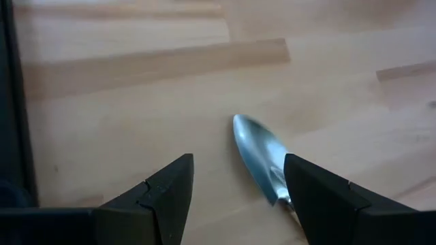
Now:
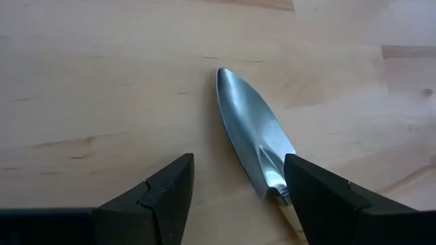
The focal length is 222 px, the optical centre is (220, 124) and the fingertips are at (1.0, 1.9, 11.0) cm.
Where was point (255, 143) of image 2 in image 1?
[266, 166]
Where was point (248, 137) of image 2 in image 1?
[260, 162]
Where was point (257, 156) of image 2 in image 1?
[267, 175]
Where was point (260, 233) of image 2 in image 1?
[273, 236]
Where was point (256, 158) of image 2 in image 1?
[267, 177]
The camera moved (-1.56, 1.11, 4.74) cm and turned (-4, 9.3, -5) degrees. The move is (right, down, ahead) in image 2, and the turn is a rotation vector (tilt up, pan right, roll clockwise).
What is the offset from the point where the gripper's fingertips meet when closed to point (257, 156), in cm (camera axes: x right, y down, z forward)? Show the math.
In image 1: (267, 175)
Lens distortion: small
Without the rotation = (267, 175) rotated by (4, -9.3, 5) degrees = (226, 160)
Parallax in x = 226 - 257 = -31 px
Pixels from centre = 226 - 220 = 6 px
Depth = (focal length * move right - pixels from centre * move ahead) / parallax = (222 * (-1.56) - 6 * 4.74) / (-31) = (-346.32 - 28.44) / (-31) = -374.76 / (-31) = 12.1 cm
Right of the camera = (x - centre x) * depth / focal length = (257 - 220) * 12.1 / 222 = 2.0 cm
Down from the camera = (y - centre y) * depth / focal length = (156 - 124) * 12.1 / 222 = 1.7 cm
From the fingertips = (right, down, depth) - fingertips = (2.0, 1.7, 12.1) - (1.0, 1.9, 11.0) = (1.0, -0.2, 1.1) cm
Between the fingers? maybe
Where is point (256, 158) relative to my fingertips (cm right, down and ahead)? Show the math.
In image 1: (267, 177)
Lens distortion: small
Without the rotation = (267, 177) rotated by (4, -9.3, 5) degrees = (226, 162)
Parallax in x = 226 - 256 = -30 px
Pixels from centre = 226 - 220 = 6 px
Depth = (focal length * move right - pixels from centre * move ahead) / parallax = (222 * (-1.56) - 6 * 4.74) / (-30) = (-346.32 - 28.44) / (-30) = -374.76 / (-30) = 12.5 cm
Right of the camera = (x - centre x) * depth / focal length = (256 - 220) * 12.5 / 222 = 2.0 cm
Down from the camera = (y - centre y) * depth / focal length = (158 - 124) * 12.5 / 222 = 1.9 cm
From the fingertips = (right, down, depth) - fingertips = (2.0, 1.9, 12.5) - (1.0, 1.9, 11.0) = (1.0, 0.0, 1.5) cm
Between the fingers? maybe
